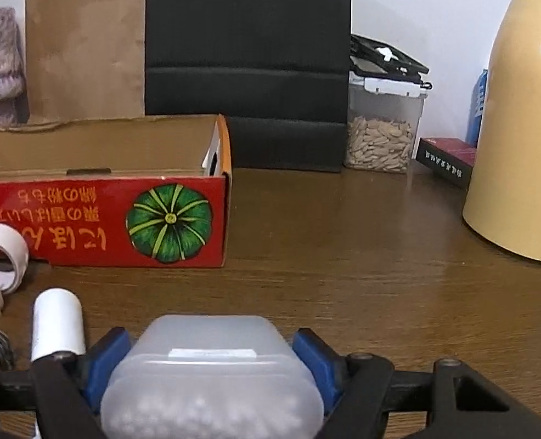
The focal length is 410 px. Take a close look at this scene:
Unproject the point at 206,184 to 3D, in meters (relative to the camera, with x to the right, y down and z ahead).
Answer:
(-0.042, -0.023, 0.264)

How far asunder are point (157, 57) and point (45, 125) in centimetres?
16.3

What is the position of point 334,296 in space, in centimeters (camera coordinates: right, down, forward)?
(4.5, 5.2, 27.6)

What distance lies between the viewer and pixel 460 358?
8.69 inches

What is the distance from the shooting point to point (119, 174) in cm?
47.2

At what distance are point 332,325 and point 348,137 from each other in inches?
13.36

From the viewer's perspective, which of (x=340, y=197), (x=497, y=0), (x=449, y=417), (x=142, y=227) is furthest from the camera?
(x=497, y=0)

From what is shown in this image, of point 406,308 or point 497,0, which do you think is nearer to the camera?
point 406,308

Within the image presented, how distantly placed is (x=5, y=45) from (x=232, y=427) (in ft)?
2.045

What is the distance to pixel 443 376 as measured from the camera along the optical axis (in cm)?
8.3

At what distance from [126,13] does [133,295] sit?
42.1cm

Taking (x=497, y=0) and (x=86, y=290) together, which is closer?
(x=86, y=290)

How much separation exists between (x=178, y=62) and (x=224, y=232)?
0.290 metres

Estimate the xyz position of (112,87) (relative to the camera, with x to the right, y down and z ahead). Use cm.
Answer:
(-21.2, -18.5, 51.1)

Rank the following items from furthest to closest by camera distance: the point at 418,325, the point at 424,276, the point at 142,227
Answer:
the point at 424,276 > the point at 142,227 > the point at 418,325

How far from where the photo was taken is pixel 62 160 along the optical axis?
461mm

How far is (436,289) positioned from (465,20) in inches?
19.78

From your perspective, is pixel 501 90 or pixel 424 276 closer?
pixel 424 276

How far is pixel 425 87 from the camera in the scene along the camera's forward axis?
496mm

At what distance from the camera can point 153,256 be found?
0.282m

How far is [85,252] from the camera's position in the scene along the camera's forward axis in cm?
27.3

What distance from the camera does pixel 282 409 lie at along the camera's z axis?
0.079m

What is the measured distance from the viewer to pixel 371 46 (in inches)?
19.36
